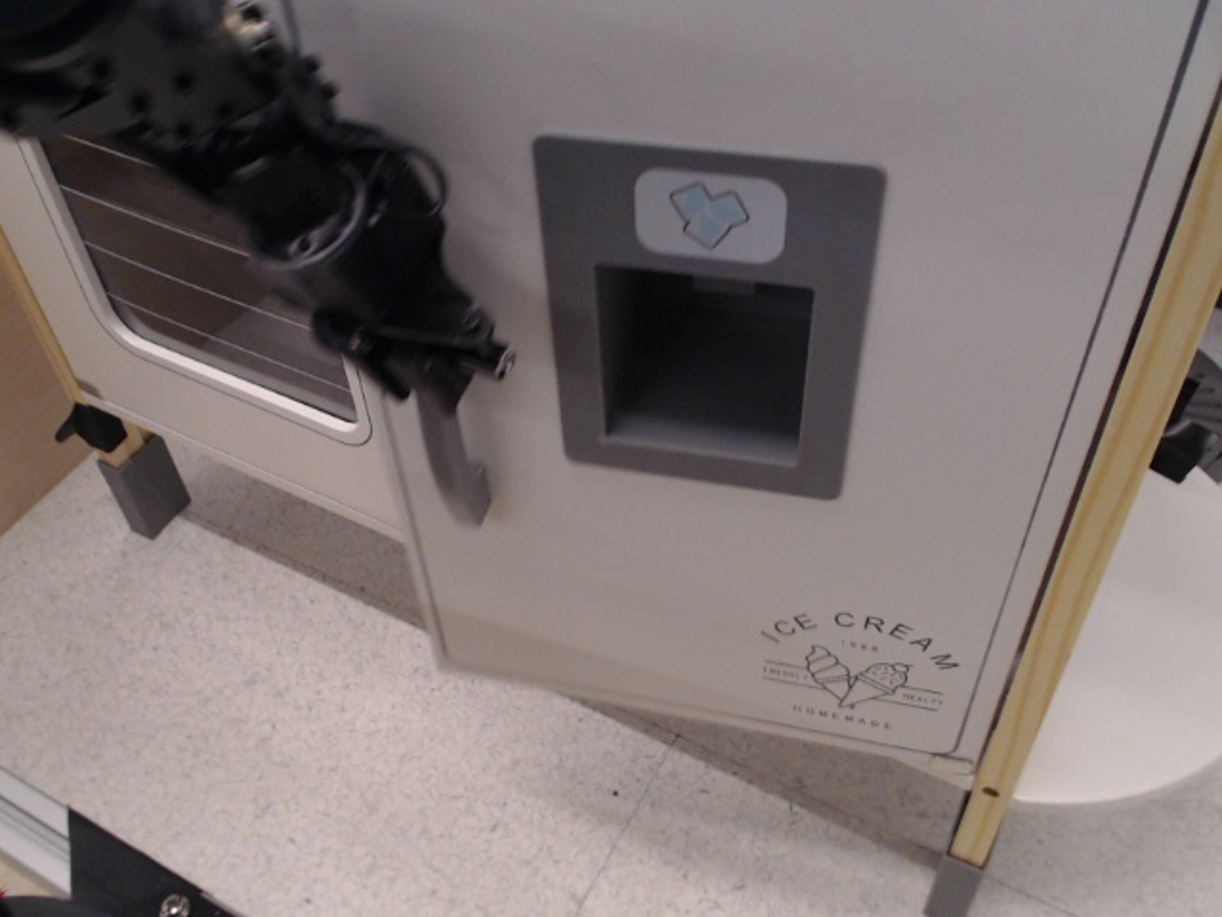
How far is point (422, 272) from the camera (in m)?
0.40
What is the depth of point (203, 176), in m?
0.33
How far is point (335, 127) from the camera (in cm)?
34.4
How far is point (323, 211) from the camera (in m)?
0.35
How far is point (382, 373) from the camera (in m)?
0.44
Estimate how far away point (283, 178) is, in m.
0.33
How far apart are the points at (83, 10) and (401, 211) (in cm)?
16.1
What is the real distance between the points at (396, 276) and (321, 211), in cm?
4.6
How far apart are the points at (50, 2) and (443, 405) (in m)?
0.23
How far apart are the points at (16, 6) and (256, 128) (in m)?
0.11
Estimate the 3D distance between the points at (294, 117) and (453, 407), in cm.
13.3
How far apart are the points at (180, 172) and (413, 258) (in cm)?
8.8
